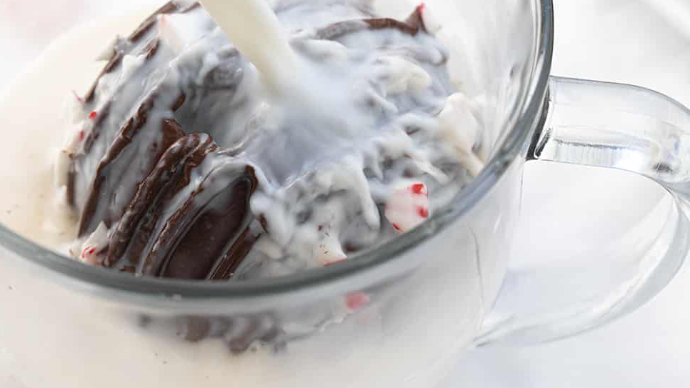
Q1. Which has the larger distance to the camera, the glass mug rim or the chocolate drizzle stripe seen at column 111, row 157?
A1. the chocolate drizzle stripe

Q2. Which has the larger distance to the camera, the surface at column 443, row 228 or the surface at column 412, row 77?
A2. the surface at column 412, row 77

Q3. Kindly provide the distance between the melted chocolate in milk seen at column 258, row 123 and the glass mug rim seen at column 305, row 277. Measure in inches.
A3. 1.9 in

